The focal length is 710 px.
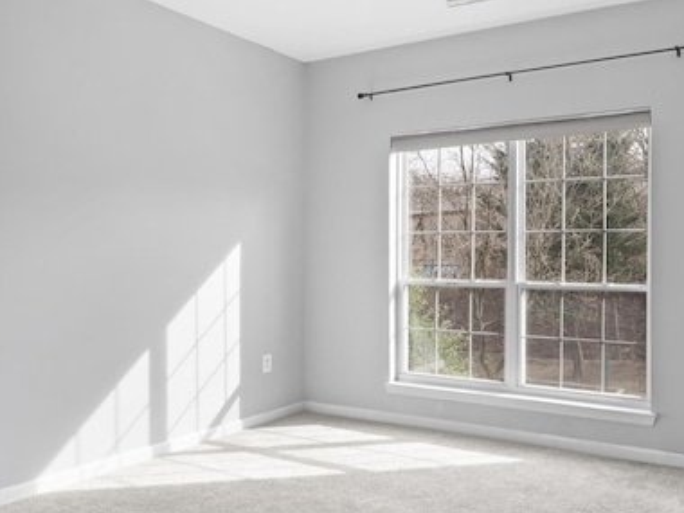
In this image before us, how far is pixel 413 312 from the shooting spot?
483 centimetres

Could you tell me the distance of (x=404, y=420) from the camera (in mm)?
4691

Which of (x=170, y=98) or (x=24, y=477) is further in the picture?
(x=170, y=98)

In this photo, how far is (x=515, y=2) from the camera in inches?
154

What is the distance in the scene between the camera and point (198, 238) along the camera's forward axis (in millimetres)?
4359

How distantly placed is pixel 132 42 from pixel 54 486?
231cm

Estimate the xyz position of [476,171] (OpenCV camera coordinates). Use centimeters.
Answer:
(86, -54, 452)

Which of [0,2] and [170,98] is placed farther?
[170,98]

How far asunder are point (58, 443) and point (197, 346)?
995mm

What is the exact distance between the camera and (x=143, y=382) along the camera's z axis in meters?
4.03

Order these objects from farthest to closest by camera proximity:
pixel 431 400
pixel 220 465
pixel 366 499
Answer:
pixel 431 400 > pixel 220 465 > pixel 366 499

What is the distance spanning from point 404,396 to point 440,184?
1.43m

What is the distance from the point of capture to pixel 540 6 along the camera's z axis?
13.0 feet

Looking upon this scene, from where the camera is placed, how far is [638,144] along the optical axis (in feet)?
12.8

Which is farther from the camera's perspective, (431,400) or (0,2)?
(431,400)

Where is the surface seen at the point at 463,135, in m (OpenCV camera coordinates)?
(0.76, -0.75, 4.43)

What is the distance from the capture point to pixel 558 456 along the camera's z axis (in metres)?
3.88

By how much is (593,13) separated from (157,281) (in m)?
2.88

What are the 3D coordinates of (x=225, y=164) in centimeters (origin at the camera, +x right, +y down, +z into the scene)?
(-71, -57, 454)

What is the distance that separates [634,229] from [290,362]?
249cm

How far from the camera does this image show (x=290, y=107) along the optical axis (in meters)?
5.06

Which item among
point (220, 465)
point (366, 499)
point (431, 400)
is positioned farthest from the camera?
point (431, 400)

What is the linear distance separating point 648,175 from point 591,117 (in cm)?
46
